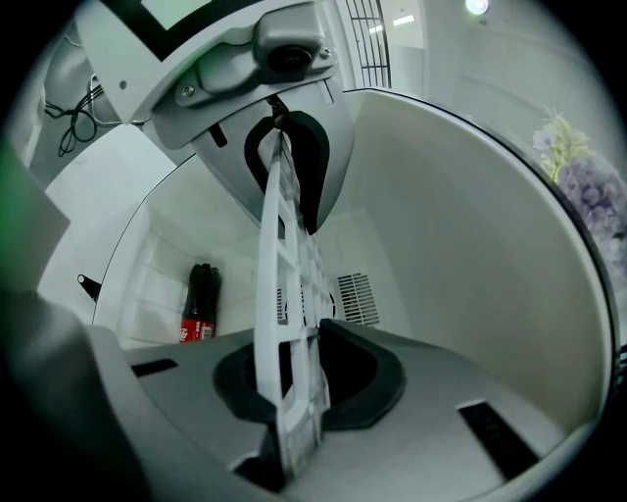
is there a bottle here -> yes
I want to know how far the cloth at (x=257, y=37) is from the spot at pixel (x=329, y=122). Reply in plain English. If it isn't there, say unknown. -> unknown
